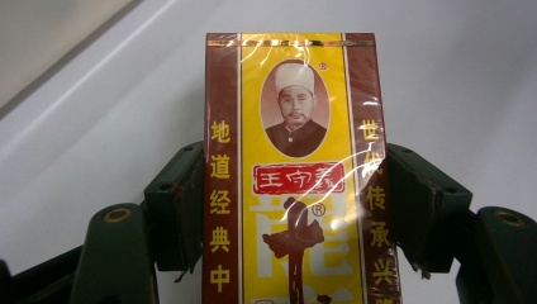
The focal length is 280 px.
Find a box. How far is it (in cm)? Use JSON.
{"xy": [299, 246], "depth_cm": 7.3}
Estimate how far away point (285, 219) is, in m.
0.075
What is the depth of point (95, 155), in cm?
11.7
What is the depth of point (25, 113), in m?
0.119
